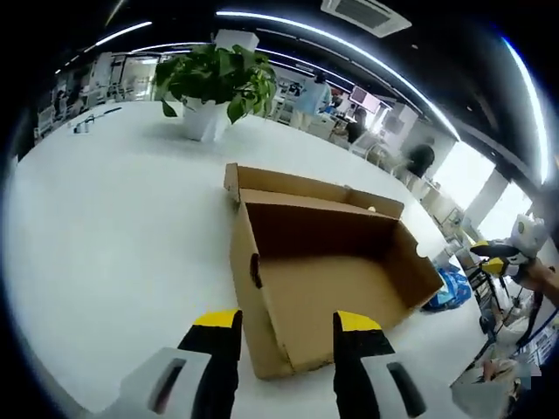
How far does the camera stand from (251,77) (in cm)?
35.3

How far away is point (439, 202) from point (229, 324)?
486.9 cm

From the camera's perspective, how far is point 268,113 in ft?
1.576

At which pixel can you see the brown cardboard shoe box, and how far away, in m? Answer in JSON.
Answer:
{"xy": [349, 288], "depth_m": 0.258}

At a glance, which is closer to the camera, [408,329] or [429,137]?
[408,329]

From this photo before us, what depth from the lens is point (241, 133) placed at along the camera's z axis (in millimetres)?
587

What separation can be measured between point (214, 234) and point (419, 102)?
18.196 ft

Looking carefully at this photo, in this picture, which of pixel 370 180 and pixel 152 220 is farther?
pixel 370 180

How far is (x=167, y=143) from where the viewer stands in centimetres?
37.6

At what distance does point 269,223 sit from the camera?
214 millimetres

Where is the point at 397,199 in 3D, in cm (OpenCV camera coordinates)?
(50.5, -12.7, 73.0)

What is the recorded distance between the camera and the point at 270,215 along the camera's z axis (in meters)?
0.205

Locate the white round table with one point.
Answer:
[122,227]

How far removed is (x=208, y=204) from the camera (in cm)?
28.2

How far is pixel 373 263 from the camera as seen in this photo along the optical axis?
32.4 cm

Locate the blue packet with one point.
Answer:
(450, 288)

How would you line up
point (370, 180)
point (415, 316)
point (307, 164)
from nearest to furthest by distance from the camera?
point (415, 316) → point (307, 164) → point (370, 180)

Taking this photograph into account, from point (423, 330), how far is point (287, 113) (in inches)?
122.44

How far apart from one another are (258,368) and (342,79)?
6.700 m

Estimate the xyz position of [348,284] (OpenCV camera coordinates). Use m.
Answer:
(0.092, 0.087, 0.262)
